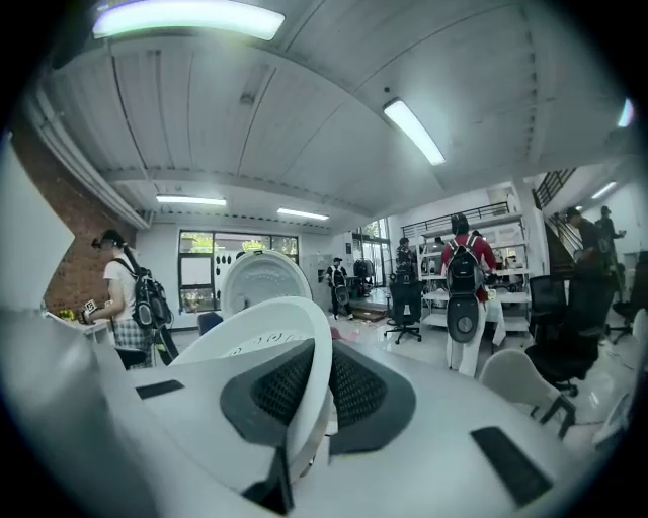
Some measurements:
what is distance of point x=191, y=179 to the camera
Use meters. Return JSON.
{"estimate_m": 1.70}
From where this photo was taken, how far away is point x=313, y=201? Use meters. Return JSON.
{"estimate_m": 3.04}
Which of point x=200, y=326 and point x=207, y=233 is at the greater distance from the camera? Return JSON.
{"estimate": "point x=207, y=233"}
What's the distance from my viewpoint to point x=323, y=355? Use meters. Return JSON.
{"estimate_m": 0.10}
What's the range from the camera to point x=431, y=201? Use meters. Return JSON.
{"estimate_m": 3.03}
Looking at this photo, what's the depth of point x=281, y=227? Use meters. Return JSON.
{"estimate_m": 4.41}
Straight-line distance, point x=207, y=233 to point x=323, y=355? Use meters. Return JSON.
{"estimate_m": 4.50}
